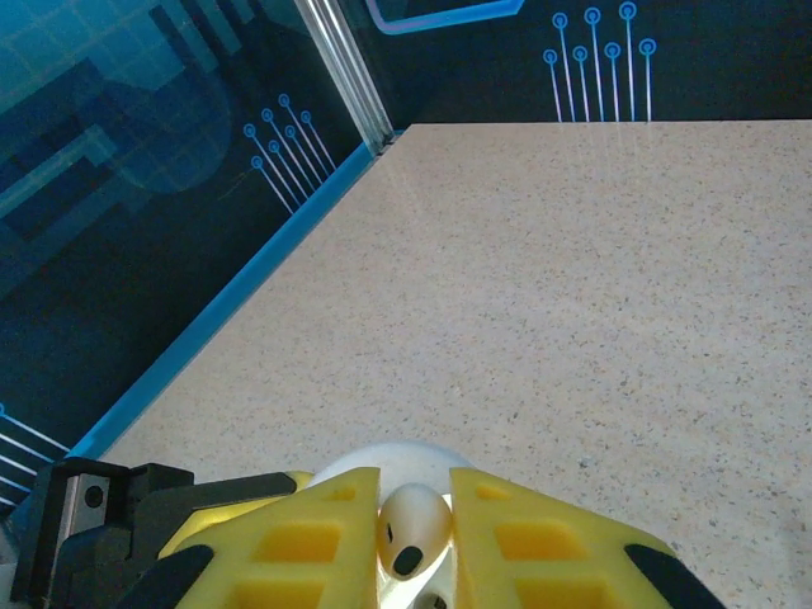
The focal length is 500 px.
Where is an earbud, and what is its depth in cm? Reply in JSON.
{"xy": [415, 514], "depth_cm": 8.5}
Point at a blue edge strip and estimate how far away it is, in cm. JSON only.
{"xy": [246, 282], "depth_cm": 69.2}
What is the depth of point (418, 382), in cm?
45.2
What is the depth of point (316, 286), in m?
0.61
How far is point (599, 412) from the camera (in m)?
0.37
